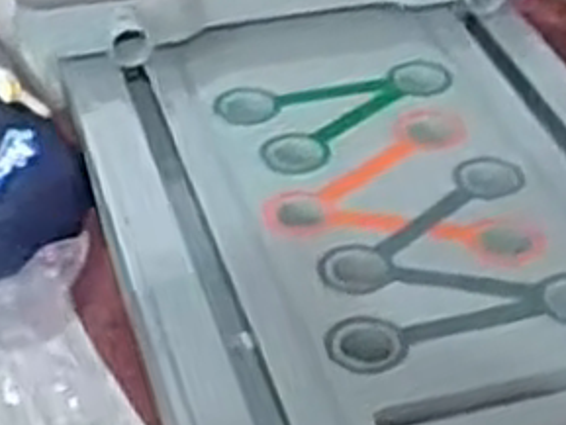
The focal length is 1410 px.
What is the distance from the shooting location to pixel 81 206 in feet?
2.706

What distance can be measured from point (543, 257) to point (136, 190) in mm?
218

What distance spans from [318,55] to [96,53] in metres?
0.137

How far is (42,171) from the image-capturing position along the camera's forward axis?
2.644 feet

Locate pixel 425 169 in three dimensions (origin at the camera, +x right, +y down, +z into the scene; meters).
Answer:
(0.081, -0.024, 0.788)

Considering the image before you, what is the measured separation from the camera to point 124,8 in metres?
0.857

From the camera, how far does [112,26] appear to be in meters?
0.837

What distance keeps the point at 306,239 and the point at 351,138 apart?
102mm

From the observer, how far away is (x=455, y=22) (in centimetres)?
89.9

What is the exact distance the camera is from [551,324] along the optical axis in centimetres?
67.4

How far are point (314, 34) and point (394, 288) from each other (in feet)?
0.813

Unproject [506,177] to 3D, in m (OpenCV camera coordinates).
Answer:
(0.124, -0.020, 0.776)

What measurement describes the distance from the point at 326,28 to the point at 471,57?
94 mm

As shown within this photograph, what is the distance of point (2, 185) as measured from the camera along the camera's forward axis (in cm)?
78.2

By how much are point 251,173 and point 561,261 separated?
7.03 inches

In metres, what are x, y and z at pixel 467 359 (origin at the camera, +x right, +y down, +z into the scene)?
(0.086, 0.068, 0.654)

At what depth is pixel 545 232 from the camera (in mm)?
730

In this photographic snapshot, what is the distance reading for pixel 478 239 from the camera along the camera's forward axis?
0.734m
